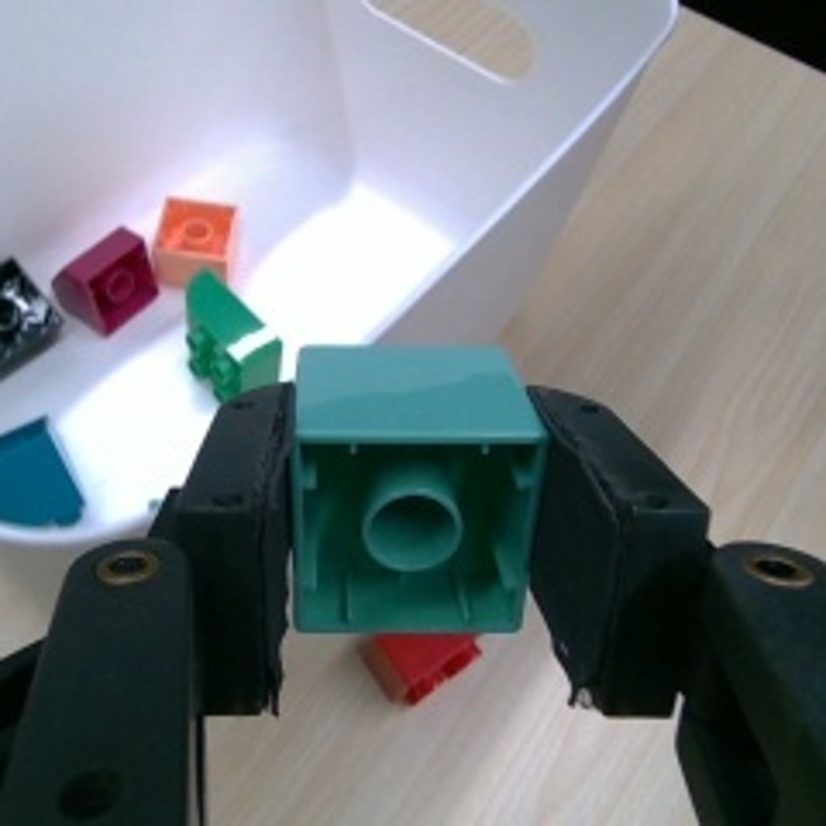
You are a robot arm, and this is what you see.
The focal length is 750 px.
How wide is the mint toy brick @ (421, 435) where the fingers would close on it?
Approx. 2.8 centimetres.
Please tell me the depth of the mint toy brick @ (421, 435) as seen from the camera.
Approx. 7.9 centimetres.
